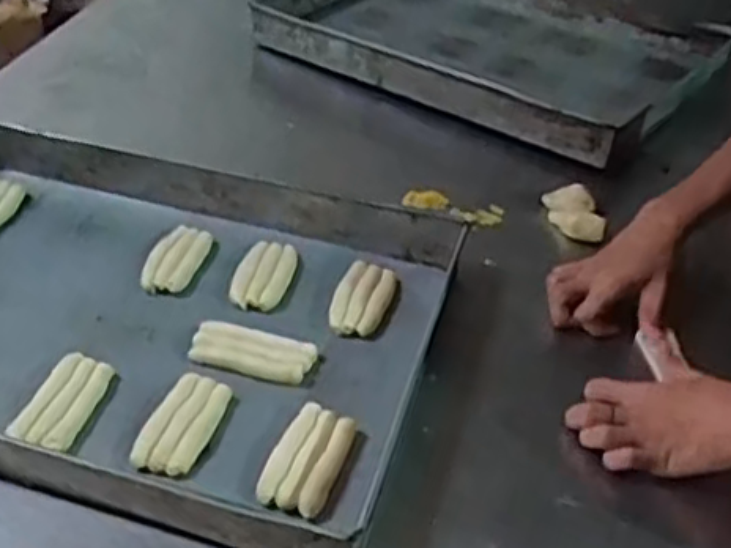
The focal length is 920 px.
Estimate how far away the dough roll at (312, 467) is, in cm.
73.6
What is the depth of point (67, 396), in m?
0.789
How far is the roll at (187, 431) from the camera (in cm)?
77.6
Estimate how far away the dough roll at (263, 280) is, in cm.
94.0
